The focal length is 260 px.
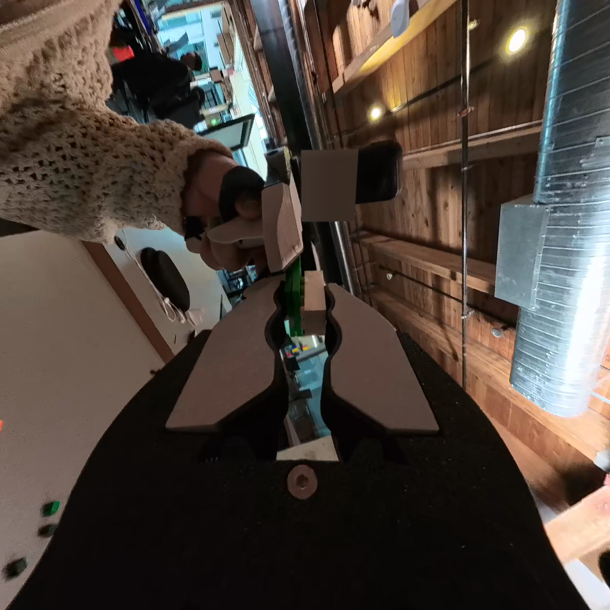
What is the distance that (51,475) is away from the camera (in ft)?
0.968

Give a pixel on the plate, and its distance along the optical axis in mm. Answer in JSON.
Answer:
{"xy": [294, 297], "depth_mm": 117}

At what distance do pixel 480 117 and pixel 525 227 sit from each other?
1575 mm

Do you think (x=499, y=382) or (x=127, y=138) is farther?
(x=499, y=382)

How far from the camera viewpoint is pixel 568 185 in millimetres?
1294

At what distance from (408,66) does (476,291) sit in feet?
9.083

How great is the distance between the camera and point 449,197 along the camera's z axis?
309.0 cm

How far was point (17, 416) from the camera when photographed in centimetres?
28.4

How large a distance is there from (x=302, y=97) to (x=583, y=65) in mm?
4034

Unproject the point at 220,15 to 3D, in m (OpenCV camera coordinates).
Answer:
(-1.551, -5.351, 4.724)

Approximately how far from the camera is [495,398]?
11.822ft

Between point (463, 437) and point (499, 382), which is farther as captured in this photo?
point (499, 382)

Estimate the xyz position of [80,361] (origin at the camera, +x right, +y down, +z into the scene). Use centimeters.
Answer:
(-34.7, 8.7, 39.7)

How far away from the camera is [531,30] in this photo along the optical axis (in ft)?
6.036

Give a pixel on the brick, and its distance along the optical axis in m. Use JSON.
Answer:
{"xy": [313, 297], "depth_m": 0.119}

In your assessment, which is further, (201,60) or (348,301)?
(201,60)

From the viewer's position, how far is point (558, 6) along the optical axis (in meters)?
1.133

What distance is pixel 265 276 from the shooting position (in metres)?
0.154

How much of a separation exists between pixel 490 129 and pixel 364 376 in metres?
3.294
